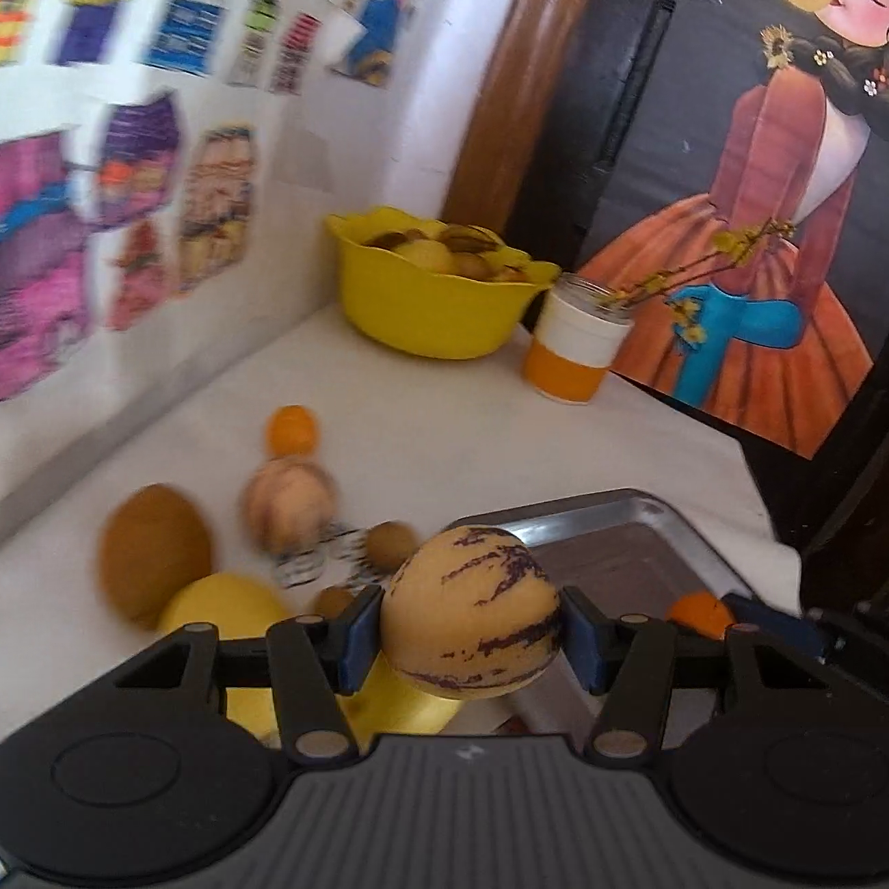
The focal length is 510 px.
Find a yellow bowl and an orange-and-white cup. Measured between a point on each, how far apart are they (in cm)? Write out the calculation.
Yellow bowl: pixel (416, 310), depth: about 39.3 cm
Orange-and-white cup: pixel (578, 338), depth: about 42.5 cm
Difference across the image: about 13.9 cm
Depth difference = 42.5 - 39.3 = 3.2 cm
Distance = sqrt(difference across the image^2 + depth difference^2) = sqrt(13.9^2 + 3.2^2) = 14.3 cm
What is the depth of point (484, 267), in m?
0.468
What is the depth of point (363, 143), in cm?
40.2
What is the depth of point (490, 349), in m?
0.459
